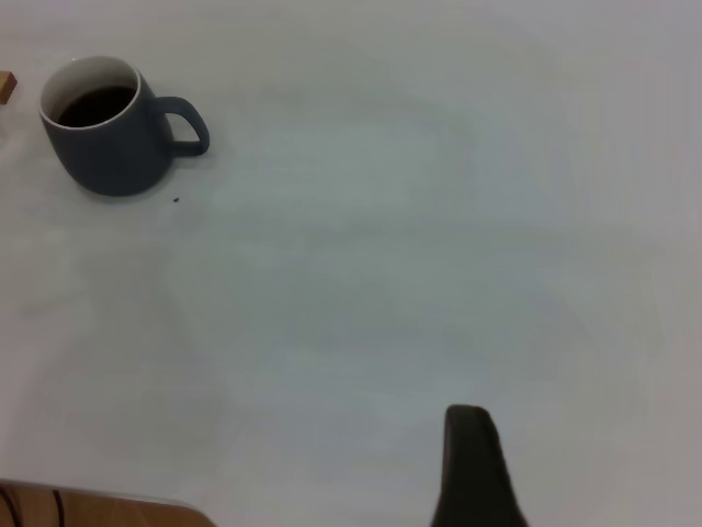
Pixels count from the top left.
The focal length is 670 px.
Tell me which of point (473, 57) and point (132, 313) sits nearer to the lens.
=> point (132, 313)
From where this photo was taken, how far away is point (439, 402)? Report lengths in cm. Leave out the unit.
=> 49.2
I want to know how far point (233, 361) is from the camera. Report lengths in cm. Leave out the unit.
=> 51.0
Need depth of point (566, 193) from the camera. Report lengths in cm. Leave out the unit.
=> 58.2
Give the 3D distance separating point (53, 372) and point (439, 402). Report lengths in cm. Leave out the unit.
=> 29.1
How far does the camera sit from point (53, 372)? Report lengths in cm. Leave out the unit.
=> 50.8
Quick one: depth of point (171, 455)? Report lengths in cm. Leave out the unit.
=> 47.6
Point (233, 361) from point (171, 455), distance? Report lengths in cm. Leave out the unit.
=> 7.9
